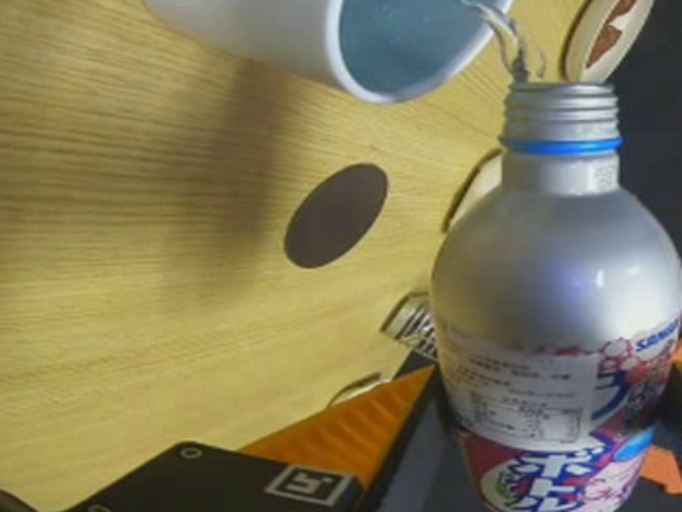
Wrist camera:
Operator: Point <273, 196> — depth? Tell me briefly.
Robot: Point <273, 196> is at a depth of 10.5 in.
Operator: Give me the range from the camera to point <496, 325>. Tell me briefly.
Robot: The depth of point <496, 325> is 4.3 in.
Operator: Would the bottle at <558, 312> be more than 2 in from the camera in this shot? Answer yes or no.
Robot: yes
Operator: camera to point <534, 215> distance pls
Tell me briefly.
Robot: The distance between the lens and point <534, 215> is 4.1 in.
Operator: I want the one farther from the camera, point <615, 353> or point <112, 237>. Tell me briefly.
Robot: In this photo, of point <615, 353> and point <112, 237>, the more distant one is point <112, 237>.
